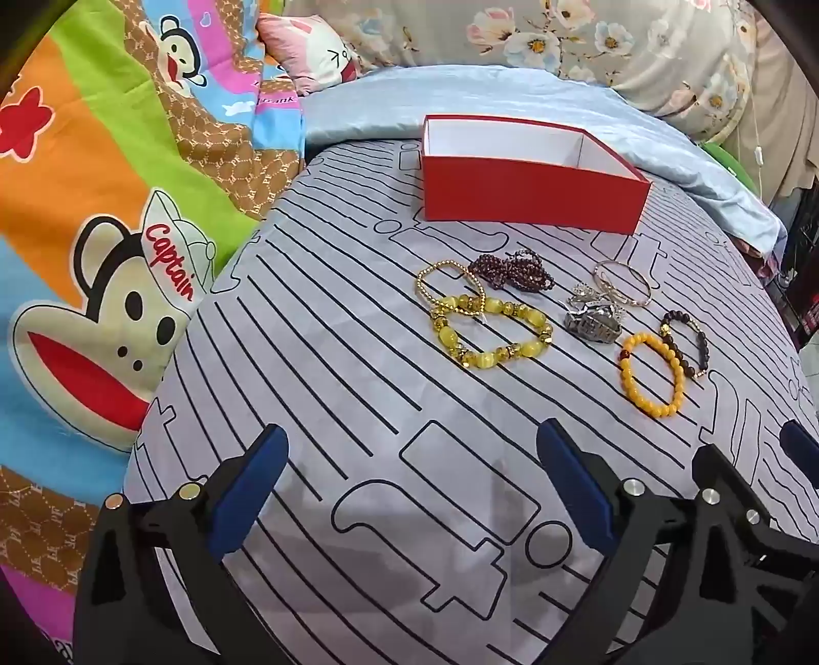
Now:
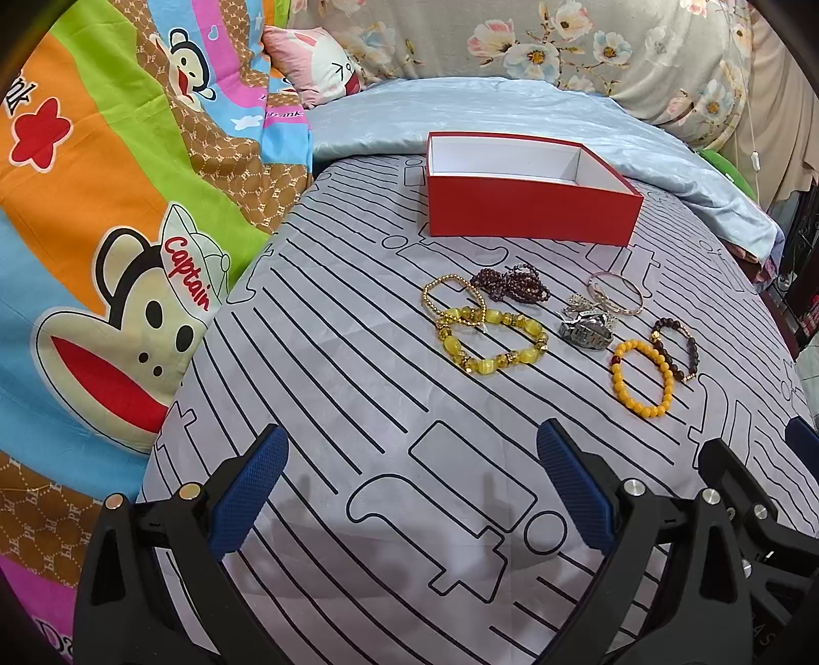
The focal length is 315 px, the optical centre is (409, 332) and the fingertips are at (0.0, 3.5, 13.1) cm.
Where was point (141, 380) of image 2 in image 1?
[121, 375]
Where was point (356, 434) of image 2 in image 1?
[343, 435]
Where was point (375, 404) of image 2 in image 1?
[364, 402]
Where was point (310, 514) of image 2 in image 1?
[292, 522]
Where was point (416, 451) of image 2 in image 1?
[407, 455]
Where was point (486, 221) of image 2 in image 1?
[485, 205]
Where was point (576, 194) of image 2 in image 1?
[580, 177]
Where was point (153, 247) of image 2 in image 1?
[133, 235]
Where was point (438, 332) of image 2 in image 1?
[433, 322]
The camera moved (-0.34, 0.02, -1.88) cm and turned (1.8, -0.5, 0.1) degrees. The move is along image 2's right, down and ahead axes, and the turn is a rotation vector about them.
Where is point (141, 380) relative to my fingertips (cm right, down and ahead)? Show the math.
In image 1: (121, 375)
Lens distortion: too large to triangulate
Depth by eye ≈ 18.4 cm
Right of the camera ≈ -21.8 cm
Down from the camera ≈ 3.9 cm
Offset = (right, down, depth) - fingertips = (-21.8, 3.9, 18.4) - (0.0, 3.5, 13.1) = (-21.8, 0.4, 5.3) cm
Between the fingers? no
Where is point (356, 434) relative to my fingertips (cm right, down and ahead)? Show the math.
In image 1: (343, 435)
Lens distortion: small
Without the rotation = (343, 435) rotated by (-1.8, 0.5, -0.1) degrees = (345, 446)
Shift in y = 446 - 434 = 12 px
Pixels from centre = 446 - 332 = 114 px
Depth = (focal length · move down - pixels from centre · move ahead) / shift = (315 · 0.02 - 114 · (-1.88)) / 12 = (6.3 - (-214.32)) / 12 = 220.62 / 12 = 18.4 cm
Right of the camera ≈ -3.2 cm
Down from the camera ≈ 6.2 cm
Offset = (right, down, depth) - fingertips = (-3.2, 6.2, 18.4) - (0.0, 3.5, 13.1) = (-3.2, 2.7, 5.3) cm
Between the fingers? no
